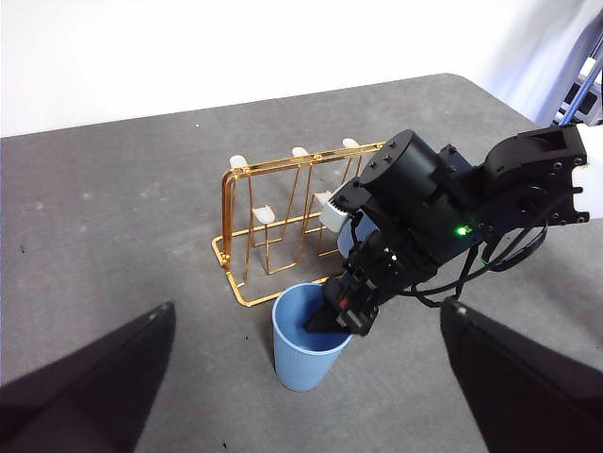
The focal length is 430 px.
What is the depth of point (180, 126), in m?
0.812
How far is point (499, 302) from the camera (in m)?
0.610
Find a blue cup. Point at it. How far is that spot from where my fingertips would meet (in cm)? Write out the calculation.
Where the fingertips would meet: at (308, 313), depth ≈ 13.3 cm
Blue cup: at (304, 356), depth ≈ 40.6 cm
Ahead = object depth - fingertip depth = 40.6 - 13.3 = 27.3 cm
Right of the fingertips ≈ -0.3 cm
Down from the fingertips ≈ 9.6 cm
Total distance = √(ahead² + right² + down²) = √(27.3² + (-0.3)² + 9.6²) = 28.9 cm
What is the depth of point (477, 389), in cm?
11.0
